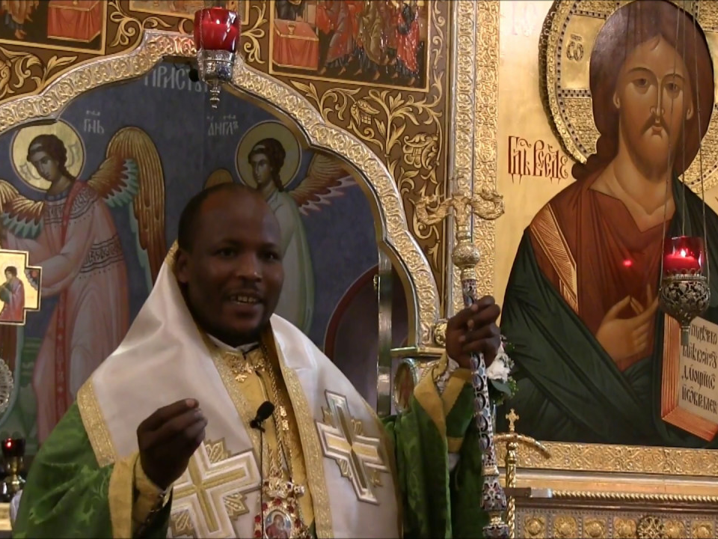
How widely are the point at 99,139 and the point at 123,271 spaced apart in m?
1.07

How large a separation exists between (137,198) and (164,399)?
8112 mm

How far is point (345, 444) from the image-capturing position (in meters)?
4.47

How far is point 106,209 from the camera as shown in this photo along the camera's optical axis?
12215 mm

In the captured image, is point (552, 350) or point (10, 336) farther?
point (10, 336)

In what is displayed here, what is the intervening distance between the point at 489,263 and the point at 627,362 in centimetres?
107

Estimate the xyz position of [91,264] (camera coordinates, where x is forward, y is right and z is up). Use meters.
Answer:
(12.16, -2.13, 0.04)

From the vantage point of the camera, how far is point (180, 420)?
11.8 ft

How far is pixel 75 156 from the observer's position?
12.2 m

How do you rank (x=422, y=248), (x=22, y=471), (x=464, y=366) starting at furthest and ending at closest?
(x=22, y=471) > (x=422, y=248) > (x=464, y=366)

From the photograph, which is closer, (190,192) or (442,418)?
(442,418)

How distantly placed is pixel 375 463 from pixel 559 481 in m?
4.55

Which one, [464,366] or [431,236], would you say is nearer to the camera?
[464,366]

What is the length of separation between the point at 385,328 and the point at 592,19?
7.68ft

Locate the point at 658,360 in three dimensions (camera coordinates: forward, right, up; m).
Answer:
(9.20, 1.80, -0.55)

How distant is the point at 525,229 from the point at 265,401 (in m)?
4.81

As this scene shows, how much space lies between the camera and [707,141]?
31.1 feet

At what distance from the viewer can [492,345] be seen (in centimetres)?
409

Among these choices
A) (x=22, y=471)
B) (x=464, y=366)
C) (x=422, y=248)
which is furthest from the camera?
(x=22, y=471)

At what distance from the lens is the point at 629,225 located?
364 inches

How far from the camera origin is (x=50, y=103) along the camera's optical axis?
8.01 m

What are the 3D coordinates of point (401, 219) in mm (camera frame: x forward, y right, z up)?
(8593, 238, 280)

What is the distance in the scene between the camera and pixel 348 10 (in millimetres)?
8688
